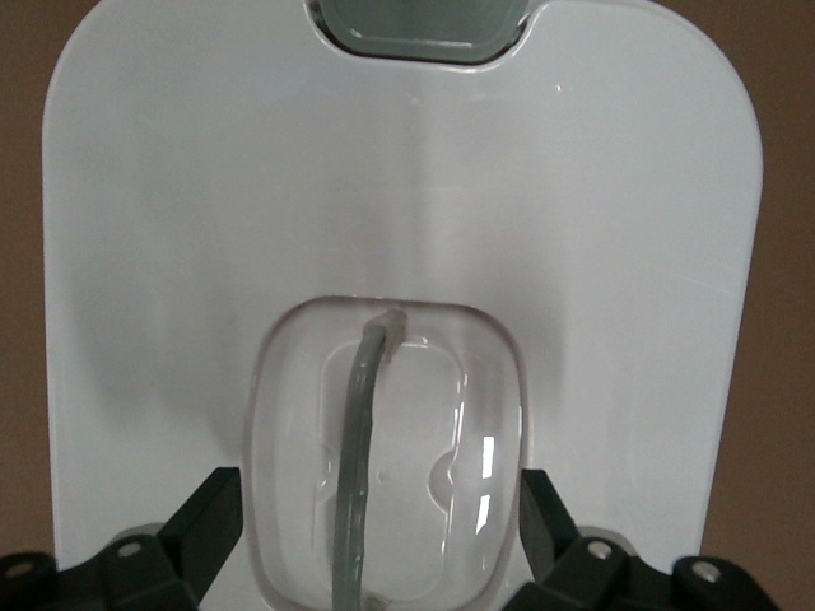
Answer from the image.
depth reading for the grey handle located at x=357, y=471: 0.169m.
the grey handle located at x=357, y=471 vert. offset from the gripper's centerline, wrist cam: Up: 0.007m.
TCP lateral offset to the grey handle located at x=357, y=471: Left: 0.008m.
